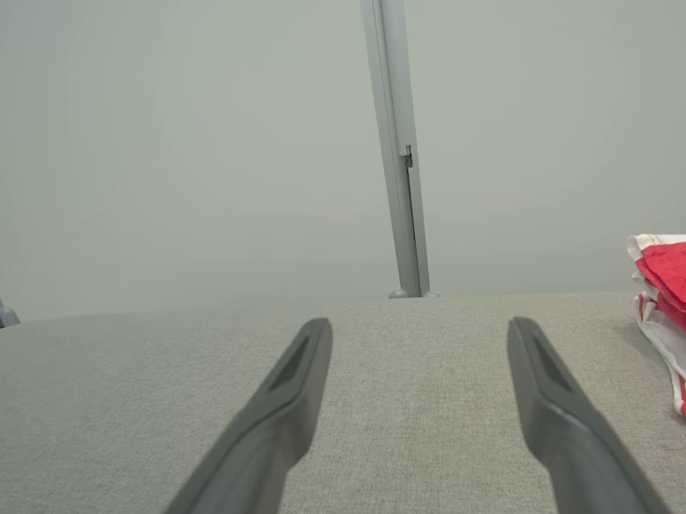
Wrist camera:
Q: I'd like the distance from the camera to pixel (512, 505). Roughly is fine.
A: ~20cm
Q: Pixel (333, 218): more than 40cm from the lens or not? (yes/no)
A: yes
Q: Under 40cm from the camera, pixel (40, 256)? (yes/no)
A: no
Q: Pixel (33, 424) — depth? Roughly is fine.
A: ~36cm
Q: How far do you reckon pixel (333, 218) is from pixel (533, 119)? Roughly is fine.
A: ~38cm
Q: What distance separates pixel (556, 2) from the camera? Roughly is fine.
A: ~59cm
